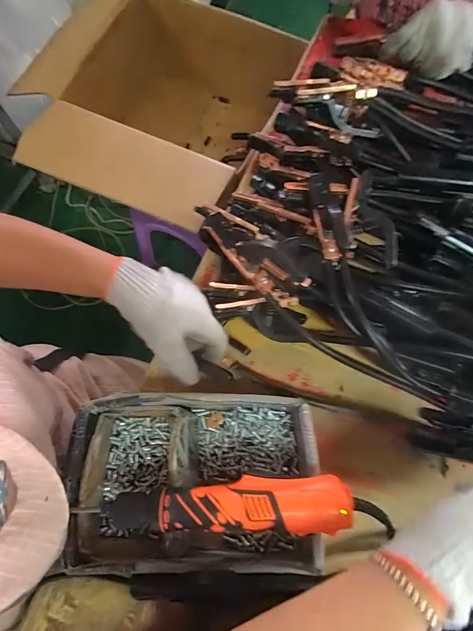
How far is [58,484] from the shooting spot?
25.3 cm

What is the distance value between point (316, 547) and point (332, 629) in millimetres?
97

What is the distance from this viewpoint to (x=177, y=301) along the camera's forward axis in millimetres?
327

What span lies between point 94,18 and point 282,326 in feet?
3.259

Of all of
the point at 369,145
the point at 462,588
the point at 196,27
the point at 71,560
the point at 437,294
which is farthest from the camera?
the point at 196,27

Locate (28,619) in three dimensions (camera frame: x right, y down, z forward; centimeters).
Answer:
(-23.1, 33.8, 35.6)

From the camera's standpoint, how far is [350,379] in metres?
0.441

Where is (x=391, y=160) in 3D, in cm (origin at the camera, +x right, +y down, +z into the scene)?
(19.7, -19.8, 46.6)

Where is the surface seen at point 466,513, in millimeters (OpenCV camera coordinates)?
(161, 139, 244)

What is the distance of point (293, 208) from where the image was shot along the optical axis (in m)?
0.440

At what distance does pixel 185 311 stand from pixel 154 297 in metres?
0.031

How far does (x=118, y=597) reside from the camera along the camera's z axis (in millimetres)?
361

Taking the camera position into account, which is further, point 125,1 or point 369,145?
point 125,1

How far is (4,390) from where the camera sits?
0.261 meters

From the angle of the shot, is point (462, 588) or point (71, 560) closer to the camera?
point (462, 588)

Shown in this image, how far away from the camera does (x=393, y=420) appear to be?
1.372 feet

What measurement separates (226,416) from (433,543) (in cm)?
23.2

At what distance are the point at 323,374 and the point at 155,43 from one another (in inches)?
36.16

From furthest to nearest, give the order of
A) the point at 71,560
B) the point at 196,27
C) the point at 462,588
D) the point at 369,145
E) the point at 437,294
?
1. the point at 196,27
2. the point at 369,145
3. the point at 437,294
4. the point at 71,560
5. the point at 462,588

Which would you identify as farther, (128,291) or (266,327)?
(266,327)

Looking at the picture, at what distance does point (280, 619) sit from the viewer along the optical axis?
0.800 ft

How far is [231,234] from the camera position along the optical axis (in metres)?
0.372

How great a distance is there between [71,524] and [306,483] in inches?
9.52
